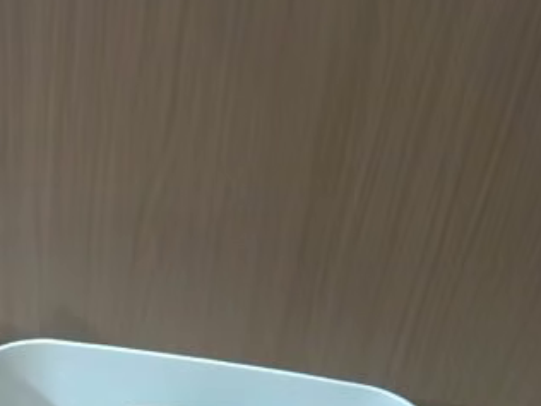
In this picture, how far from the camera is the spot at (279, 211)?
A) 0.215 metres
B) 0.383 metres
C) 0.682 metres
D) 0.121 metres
B) 0.383 metres
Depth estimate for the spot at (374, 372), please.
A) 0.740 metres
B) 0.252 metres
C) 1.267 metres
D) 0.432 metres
D) 0.432 metres
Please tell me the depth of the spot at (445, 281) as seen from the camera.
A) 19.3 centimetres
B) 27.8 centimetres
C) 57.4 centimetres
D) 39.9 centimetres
D) 39.9 centimetres
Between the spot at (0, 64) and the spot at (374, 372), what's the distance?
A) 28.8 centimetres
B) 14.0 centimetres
A) 28.8 centimetres
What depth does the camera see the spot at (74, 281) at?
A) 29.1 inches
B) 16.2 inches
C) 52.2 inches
B) 16.2 inches
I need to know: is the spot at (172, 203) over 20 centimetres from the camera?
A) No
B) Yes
B) Yes
